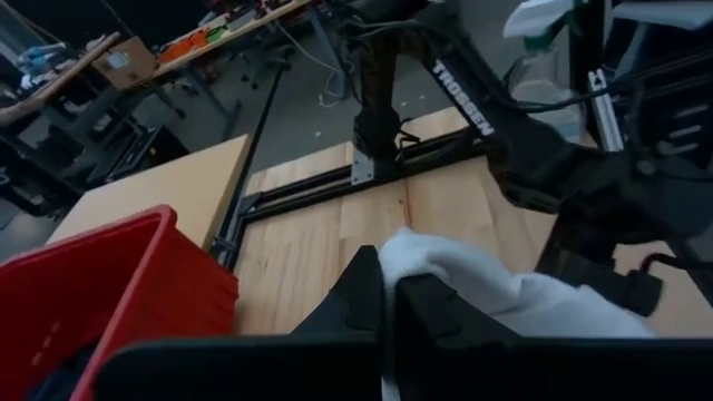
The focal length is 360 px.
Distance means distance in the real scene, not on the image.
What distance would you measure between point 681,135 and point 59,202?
177.94 inches

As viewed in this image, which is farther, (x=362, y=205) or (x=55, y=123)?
(x=55, y=123)

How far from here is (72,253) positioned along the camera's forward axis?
62.0 centimetres

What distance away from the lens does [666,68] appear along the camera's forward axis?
2.002ft

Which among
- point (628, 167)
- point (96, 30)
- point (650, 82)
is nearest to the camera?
point (628, 167)

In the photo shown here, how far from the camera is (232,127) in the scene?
11.186ft

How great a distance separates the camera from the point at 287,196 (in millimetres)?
850

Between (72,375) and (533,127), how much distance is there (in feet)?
2.655

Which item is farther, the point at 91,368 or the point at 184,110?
the point at 184,110

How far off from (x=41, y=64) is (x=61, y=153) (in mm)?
852

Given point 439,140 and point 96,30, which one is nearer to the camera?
point 439,140

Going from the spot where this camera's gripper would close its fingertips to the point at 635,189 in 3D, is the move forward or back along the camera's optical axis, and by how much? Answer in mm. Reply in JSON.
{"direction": "forward", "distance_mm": 169}

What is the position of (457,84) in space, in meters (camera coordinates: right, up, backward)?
(0.099, 0.122, -0.364)

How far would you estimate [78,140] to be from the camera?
307.2 centimetres

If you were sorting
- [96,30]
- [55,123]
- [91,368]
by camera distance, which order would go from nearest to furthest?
[91,368] < [55,123] < [96,30]

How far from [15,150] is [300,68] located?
103.58 inches

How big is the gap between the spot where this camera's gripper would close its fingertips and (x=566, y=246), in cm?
28.0

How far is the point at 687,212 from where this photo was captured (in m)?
0.264

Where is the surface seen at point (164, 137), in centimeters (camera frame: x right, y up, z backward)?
(-144.6, 49.4, -265.8)

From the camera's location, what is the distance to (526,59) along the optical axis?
493mm

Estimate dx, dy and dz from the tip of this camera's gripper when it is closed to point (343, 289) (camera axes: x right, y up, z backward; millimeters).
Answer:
(-13, 1, 33)

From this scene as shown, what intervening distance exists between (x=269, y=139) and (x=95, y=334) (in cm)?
238.4

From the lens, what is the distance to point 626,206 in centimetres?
28.1

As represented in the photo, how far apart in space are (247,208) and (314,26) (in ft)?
7.960

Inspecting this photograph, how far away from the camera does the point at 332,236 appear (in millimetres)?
721

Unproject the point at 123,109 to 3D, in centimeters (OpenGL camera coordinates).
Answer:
(-234.4, 93.8, -354.5)

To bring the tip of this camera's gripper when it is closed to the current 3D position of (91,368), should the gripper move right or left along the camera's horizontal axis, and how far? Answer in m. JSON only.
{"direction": "left", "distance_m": 0.297}
